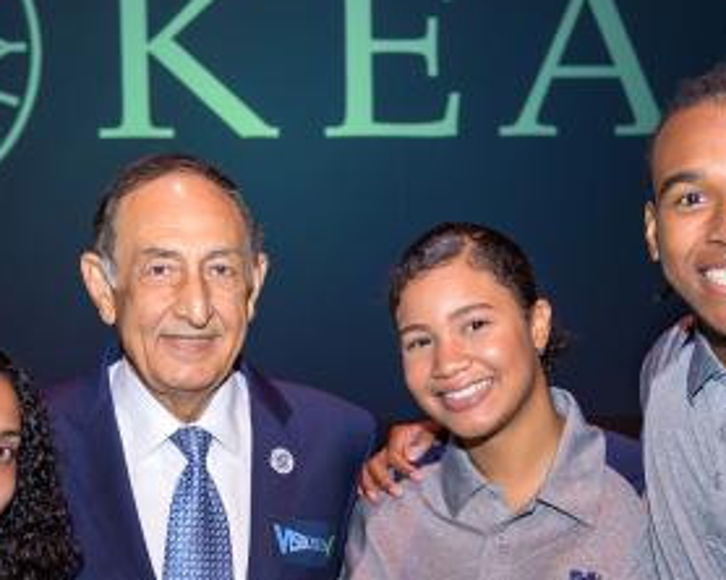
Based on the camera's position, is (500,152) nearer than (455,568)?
No

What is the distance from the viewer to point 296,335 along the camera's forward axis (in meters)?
7.03

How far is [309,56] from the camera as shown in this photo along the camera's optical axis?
22.7 feet

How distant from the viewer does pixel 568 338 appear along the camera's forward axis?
208 cm

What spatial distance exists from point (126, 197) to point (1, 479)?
1.72ft

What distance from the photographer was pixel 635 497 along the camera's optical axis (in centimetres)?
183

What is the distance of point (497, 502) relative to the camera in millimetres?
1837

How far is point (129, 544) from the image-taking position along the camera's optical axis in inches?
72.0

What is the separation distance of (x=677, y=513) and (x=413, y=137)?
5.47m

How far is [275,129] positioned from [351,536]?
5.09 metres

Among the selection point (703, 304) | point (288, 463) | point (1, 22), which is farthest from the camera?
point (1, 22)

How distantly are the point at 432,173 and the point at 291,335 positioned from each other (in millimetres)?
1133

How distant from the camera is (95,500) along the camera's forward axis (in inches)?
73.8

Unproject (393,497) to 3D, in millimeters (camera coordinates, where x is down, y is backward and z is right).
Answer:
(308, -1946, 45)

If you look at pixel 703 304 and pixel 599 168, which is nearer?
pixel 703 304

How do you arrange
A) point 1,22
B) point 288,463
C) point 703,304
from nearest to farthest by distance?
point 703,304
point 288,463
point 1,22

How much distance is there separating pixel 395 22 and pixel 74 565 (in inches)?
217

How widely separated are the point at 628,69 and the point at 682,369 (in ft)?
18.4

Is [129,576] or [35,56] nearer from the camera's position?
[129,576]

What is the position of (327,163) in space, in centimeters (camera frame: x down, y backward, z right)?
(-66, -697, -18)

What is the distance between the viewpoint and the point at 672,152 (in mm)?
1666

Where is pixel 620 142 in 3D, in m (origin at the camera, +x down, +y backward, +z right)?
(-0.79, -7.19, 1.38)

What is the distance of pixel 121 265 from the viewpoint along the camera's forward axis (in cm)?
204
